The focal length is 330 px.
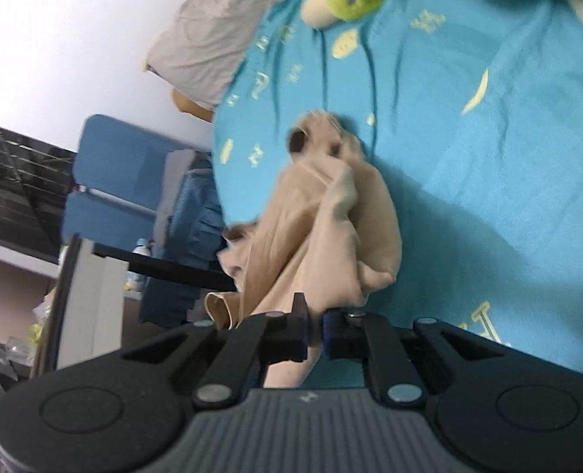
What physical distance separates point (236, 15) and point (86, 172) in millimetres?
1000

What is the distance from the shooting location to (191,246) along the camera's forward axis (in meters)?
1.262

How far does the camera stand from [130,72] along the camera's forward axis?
1124 millimetres

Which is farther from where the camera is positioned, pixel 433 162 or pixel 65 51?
pixel 65 51

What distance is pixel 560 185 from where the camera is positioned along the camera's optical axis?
17.3 cm

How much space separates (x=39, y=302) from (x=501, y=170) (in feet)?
7.442

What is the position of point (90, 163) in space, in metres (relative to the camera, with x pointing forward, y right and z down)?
(1.306, -0.951, -0.329)

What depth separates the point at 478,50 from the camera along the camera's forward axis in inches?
10.67

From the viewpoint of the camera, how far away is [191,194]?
1135 millimetres

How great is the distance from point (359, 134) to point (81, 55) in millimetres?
1310

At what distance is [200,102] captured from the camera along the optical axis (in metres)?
1.121

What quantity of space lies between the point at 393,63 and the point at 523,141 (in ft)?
0.753

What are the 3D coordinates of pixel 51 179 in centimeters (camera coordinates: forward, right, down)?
(143.2, -133.6, -29.8)

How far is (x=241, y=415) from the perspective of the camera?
53mm

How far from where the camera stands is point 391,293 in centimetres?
28.5

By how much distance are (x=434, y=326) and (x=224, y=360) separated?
5.8cm

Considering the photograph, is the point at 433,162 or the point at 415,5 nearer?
the point at 433,162

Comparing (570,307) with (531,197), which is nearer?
(570,307)

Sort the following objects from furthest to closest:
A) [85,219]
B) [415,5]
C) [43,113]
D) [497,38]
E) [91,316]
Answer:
[85,219] > [43,113] > [91,316] > [415,5] > [497,38]

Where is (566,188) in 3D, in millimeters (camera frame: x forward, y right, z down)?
(169, 194, -32)

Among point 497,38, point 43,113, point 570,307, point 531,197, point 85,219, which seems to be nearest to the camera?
point 570,307

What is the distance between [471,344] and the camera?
7.4cm

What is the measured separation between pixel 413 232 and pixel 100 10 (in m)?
1.392
